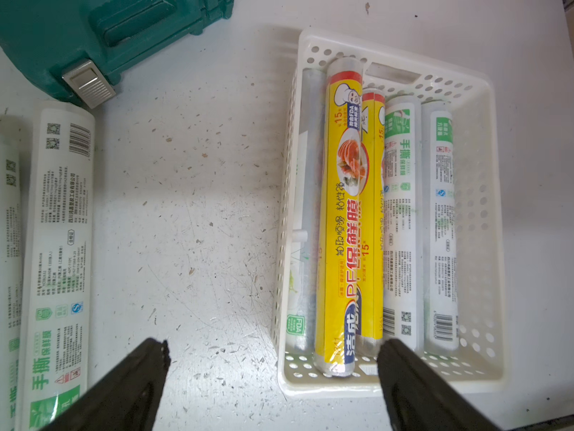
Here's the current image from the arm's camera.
Question: What's the distance from my viewpoint to pixel (553,67)? No need to be exact.
Answer: 48 cm.

Question: Can you tell if pixel (135,382) is closer to the camera than pixel (491,258)?
Answer: Yes.

Question: Which one is closer up, pixel (155,267) or pixel (367,414)?
Answer: Pixel (155,267).

Question: Find the distance between pixel (362,215) and the camera. No need to be exact.
Answer: 30 cm.

Question: Camera-to-pixel (321,35) range? No need to be exact.
Answer: 26 cm.

Question: In the actual world, pixel (155,267) is how far from pixel (367,414)? No need to be exact.
Answer: 31 cm.

